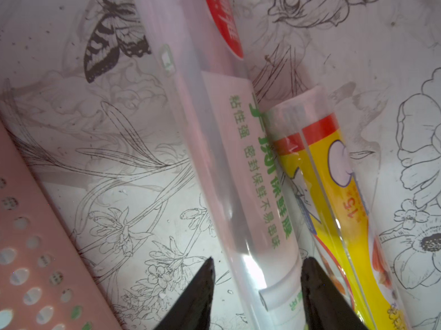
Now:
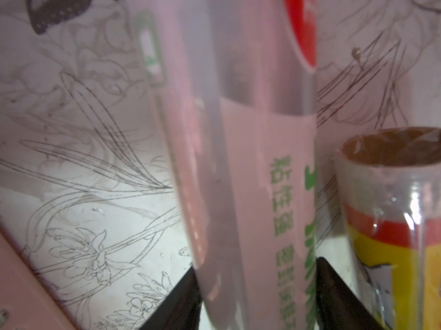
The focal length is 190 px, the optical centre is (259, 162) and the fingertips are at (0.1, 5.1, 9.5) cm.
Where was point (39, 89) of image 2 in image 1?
[88, 114]
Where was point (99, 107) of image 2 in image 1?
[123, 118]
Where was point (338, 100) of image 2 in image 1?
[265, 86]
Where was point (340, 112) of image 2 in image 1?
[267, 93]
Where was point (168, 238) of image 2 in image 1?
[172, 205]
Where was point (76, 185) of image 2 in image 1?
[109, 174]
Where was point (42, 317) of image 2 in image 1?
[84, 286]
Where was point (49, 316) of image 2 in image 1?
[89, 286]
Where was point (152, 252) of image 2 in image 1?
[161, 220]
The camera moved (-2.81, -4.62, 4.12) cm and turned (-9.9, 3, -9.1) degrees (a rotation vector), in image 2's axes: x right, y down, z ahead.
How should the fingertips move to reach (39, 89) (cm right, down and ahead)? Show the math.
Same point in image 1: (88, 114)
Lens distortion: small
Without the rotation = (88, 114) rotated by (9.9, -3, 9.1) degrees = (69, 42)
Shift in y = 42 - 89 = -47 px
Pixels from centre = 42 - 162 = -120 px
Depth = (focal length * move down - pixels from centre * move ahead) / shift = (190 * (-4.62) - (-120) * 4.12) / (-47) = (-877.8 - (-494.4)) / (-47) = -383.4 / (-47) = 8.2 cm
Right of the camera ≈ -9.5 cm
Down from the camera ≈ -2.9 cm
Offset = (right, down, depth) - fingertips = (-9.5, -2.9, 8.2) - (0.1, 5.1, 9.5) = (-9.6, -8.0, -1.3) cm
Between the fingers? no
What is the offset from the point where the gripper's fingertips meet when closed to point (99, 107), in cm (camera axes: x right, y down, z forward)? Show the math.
Same point in image 1: (123, 118)
Lens distortion: small
Without the rotation = (123, 118) rotated by (9.9, -3, 9.1) degrees = (110, 54)
Shift in y = 54 - 107 = -53 px
Pixels from centre = 54 - 162 = -108 px
Depth = (focal length * move down - pixels from centre * move ahead) / shift = (190 * (-4.62) - (-108) * 4.12) / (-53) = (-877.8 - (-444.96)) / (-53) = -432.84 / (-53) = 8.2 cm
Right of the camera ≈ -6.9 cm
Down from the camera ≈ -2.2 cm
Offset = (right, down, depth) - fingertips = (-6.9, -2.2, 8.2) - (0.1, 5.1, 9.5) = (-7.0, -7.3, -1.3) cm
Between the fingers? no
